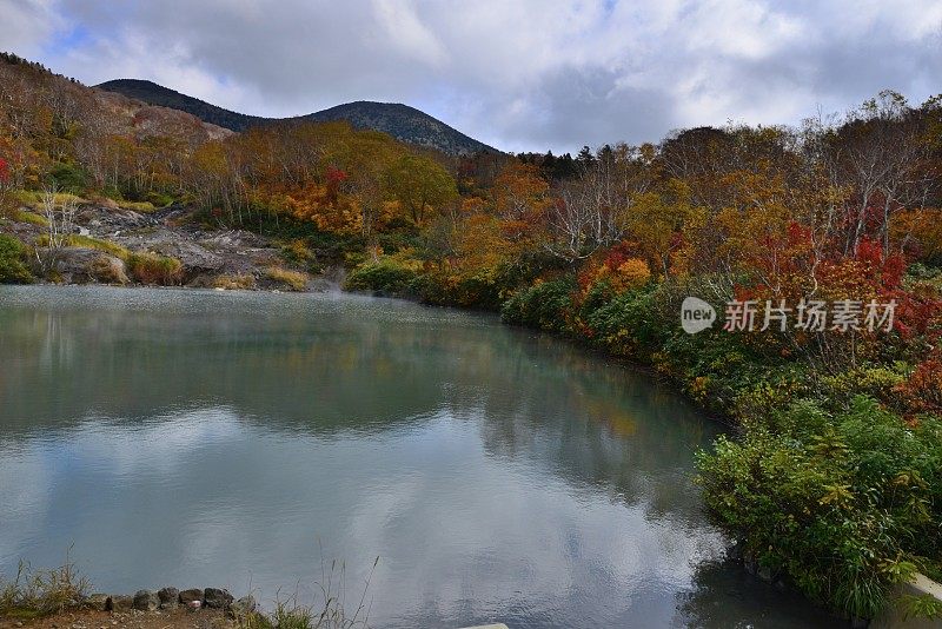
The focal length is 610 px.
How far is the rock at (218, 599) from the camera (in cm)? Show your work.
Endpoints: (203, 596), (233, 600)
Real size ≈ 19.7 cm
Size in pixels = √((233 − 203)² + (600 − 596)²) = 30 px
Depth = focal length × real size / size in pixels = 610 × 19.7 / 30 = 400.6 cm
